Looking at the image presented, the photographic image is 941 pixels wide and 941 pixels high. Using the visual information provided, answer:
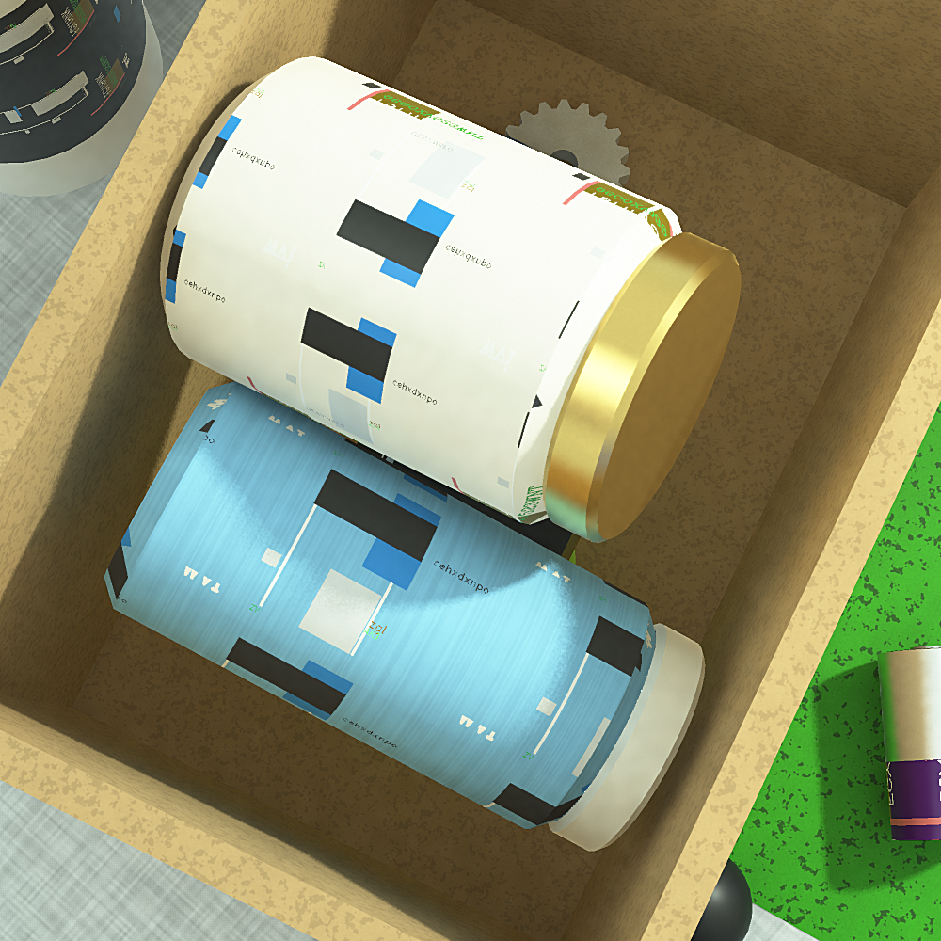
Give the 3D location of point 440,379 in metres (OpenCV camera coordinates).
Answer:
(-0.007, -0.021, 0.482)

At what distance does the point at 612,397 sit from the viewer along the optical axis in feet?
1.540

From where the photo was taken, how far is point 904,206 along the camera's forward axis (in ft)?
2.349

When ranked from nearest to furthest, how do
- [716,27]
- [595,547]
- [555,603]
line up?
[555,603], [716,27], [595,547]

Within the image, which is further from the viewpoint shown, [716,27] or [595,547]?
[595,547]

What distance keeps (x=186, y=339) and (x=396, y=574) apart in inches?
3.13

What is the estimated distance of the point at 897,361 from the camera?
51.7 centimetres

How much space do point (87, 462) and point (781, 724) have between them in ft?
0.662

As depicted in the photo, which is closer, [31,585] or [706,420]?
[31,585]

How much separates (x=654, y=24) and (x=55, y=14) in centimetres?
19.5

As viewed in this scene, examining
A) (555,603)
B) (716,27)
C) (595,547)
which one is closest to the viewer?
(555,603)

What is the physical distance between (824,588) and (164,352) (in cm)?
20.6

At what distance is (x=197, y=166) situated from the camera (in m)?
0.501

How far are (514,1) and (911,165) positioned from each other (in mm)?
146

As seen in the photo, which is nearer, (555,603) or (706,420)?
(555,603)

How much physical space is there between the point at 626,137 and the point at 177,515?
27.6 cm

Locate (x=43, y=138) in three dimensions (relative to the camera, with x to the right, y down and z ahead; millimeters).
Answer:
(-137, -106, 662)

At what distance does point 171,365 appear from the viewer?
0.598 m

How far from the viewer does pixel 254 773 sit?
68.7cm

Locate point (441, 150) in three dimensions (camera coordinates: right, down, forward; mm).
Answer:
(-7, -77, 496)

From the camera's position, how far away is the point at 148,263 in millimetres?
520

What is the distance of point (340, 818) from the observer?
2.249 ft

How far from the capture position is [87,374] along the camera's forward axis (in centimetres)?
51.3
